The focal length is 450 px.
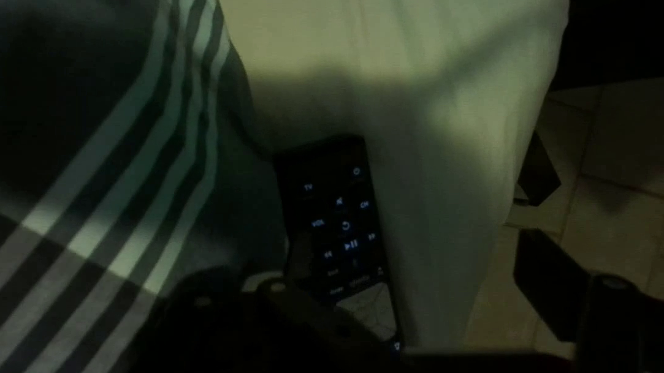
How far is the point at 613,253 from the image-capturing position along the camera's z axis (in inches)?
43.66

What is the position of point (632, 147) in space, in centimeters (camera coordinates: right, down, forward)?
(72.6, -9.3, 108.8)

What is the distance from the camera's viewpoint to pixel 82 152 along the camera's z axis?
96 millimetres

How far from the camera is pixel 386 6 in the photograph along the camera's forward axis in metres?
0.230

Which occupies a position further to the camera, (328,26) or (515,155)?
(515,155)

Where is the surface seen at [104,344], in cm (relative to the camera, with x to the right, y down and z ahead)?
(-4.9, 3.4, 9.7)

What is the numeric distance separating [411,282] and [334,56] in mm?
136

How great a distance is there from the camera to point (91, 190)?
0.097m

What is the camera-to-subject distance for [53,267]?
9.1 cm

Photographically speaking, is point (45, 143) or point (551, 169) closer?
point (45, 143)

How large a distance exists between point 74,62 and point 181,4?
0.067 meters

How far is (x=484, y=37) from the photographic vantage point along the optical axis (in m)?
0.260

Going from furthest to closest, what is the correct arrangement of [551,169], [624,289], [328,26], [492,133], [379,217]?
1. [551,169]
2. [492,133]
3. [379,217]
4. [328,26]
5. [624,289]

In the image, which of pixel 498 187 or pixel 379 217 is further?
pixel 498 187

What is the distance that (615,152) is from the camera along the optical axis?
42.51 inches

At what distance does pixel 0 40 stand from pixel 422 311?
0.800 ft

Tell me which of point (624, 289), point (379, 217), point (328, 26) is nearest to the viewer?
point (624, 289)

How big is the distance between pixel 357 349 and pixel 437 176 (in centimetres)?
18.5

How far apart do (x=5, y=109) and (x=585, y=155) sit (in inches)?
46.53

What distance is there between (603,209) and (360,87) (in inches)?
42.50

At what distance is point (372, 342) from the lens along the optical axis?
9.0 centimetres

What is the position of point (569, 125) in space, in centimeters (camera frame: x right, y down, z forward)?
(55.3, -14.3, 104.9)

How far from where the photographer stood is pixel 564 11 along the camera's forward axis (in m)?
0.295
